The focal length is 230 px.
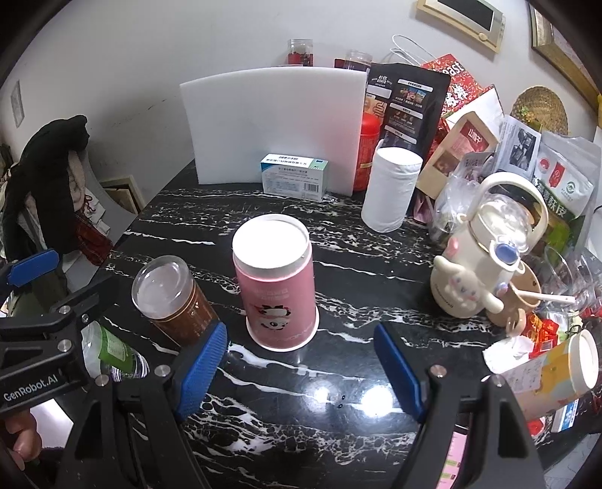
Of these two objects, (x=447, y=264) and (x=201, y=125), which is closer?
(x=447, y=264)

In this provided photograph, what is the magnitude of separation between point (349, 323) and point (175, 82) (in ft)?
2.690

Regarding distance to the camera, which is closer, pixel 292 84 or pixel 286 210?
pixel 292 84

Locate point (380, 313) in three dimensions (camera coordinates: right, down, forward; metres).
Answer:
(0.107, 0.072, 0.288)

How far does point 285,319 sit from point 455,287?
196 mm

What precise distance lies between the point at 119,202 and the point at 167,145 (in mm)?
496

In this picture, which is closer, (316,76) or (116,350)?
(116,350)

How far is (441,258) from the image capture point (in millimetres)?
232

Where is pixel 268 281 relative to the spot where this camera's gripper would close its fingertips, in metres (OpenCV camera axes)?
(-0.024, -0.020, 0.040)

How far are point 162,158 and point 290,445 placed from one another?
0.955 metres

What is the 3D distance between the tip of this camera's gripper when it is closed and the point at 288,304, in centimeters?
6.5

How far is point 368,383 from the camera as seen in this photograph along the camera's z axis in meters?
0.230

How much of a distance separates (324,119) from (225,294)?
0.328 metres

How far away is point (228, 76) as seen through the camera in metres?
0.306

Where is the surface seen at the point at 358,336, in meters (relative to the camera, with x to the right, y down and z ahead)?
(0.073, 0.095, 0.269)

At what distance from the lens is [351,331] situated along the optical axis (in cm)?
27.3

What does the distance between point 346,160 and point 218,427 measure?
0.459 m

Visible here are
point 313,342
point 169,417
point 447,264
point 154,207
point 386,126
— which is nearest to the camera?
point 169,417

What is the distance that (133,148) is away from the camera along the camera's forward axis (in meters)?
0.697

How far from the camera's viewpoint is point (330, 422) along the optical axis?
0.661 ft

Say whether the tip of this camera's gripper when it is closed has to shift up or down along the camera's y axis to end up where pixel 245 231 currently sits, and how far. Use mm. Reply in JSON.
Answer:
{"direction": "up", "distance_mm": 60}

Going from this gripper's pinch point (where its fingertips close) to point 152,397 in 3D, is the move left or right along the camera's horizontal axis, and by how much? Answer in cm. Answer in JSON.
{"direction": "left", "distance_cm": 5.0}

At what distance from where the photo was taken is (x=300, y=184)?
42.3cm

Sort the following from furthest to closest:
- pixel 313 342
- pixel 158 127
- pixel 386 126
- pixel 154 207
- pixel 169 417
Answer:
pixel 158 127 → pixel 154 207 → pixel 386 126 → pixel 313 342 → pixel 169 417

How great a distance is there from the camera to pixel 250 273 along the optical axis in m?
0.170

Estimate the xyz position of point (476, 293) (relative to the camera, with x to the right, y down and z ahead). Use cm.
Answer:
(19.8, 3.9, 20.1)

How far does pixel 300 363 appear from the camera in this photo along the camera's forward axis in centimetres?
24.9
